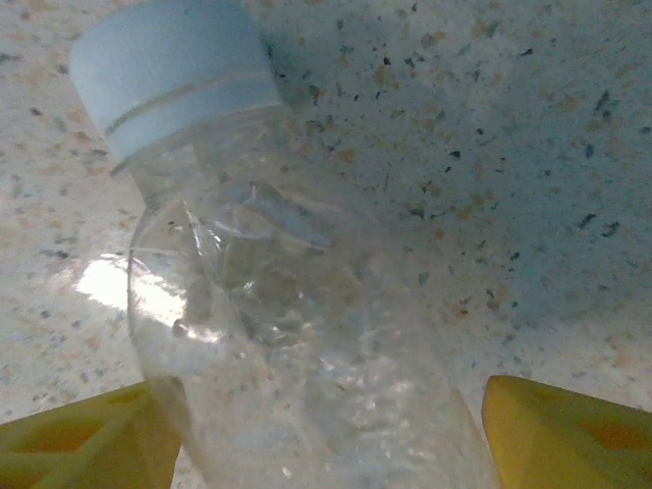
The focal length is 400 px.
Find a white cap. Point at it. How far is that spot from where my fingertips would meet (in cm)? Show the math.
Where the fingertips would meet: pixel (333, 396), depth: about 9.3 cm
White cap: pixel (166, 66), depth: about 7.5 cm
Forward = object depth - fingertip depth = 7.5 - 9.3 = -1.8 cm
Right of the fingertips: about -3.2 cm
Down from the fingertips: about -6.9 cm
Distance = sqrt(forward^2 + right^2 + down^2) = sqrt((-1.8)^2 + (-3.2)^2 + (-6.9)^2) = 7.8 cm
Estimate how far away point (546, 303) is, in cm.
10.1
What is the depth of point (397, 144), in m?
0.088
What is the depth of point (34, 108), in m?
0.089
